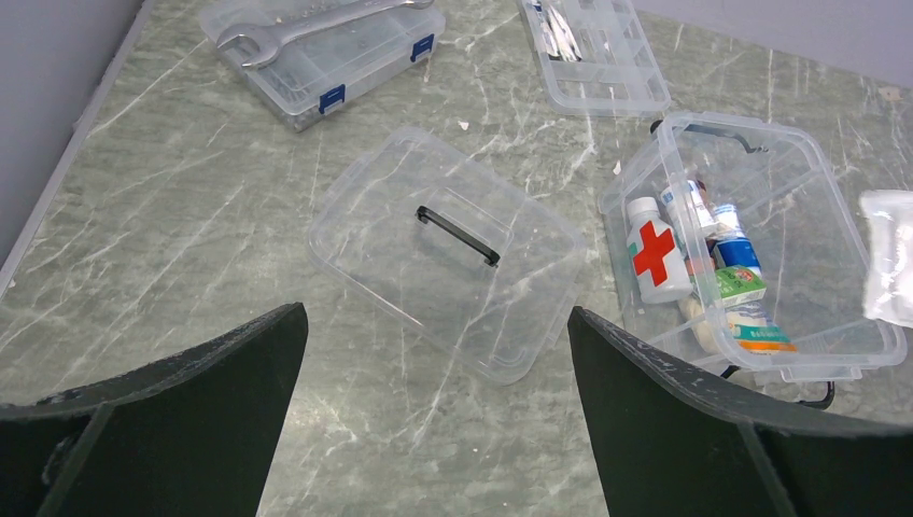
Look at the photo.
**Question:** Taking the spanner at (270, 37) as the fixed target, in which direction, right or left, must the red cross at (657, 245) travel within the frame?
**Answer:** left

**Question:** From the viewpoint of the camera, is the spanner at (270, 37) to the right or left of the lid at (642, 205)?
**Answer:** left

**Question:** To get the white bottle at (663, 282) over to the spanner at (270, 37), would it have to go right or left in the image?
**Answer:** left

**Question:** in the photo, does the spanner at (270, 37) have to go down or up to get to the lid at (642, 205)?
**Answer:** down

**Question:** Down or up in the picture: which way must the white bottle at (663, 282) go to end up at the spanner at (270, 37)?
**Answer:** up

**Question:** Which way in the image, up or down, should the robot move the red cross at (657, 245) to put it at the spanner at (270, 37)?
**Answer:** up

